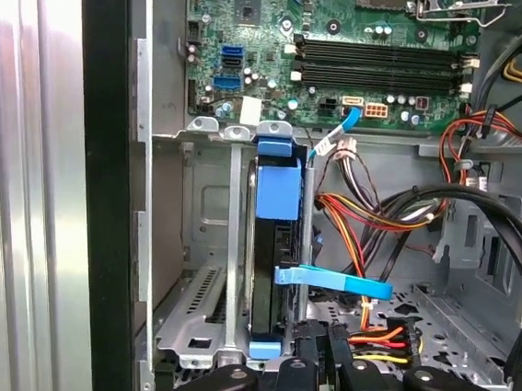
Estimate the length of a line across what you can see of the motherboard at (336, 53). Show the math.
True span ~ 23.6 cm
Edges: (186, 48), (476, 58)
Apparent span = sqrt((476 - 186)**2 + (58 - 48)**2) = 290 px
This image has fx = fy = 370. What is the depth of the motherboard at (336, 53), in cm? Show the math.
Distance = focal length * true span / apparent span = 370 * 23.6 / 290 = 30.1 cm
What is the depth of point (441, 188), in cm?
27.3
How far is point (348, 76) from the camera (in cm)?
30.5
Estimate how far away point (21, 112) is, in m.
0.32
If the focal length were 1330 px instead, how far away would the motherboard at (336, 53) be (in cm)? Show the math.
Distance = focal length * true span / apparent span = 1330 * 23.6 / 290 = 108.2 cm
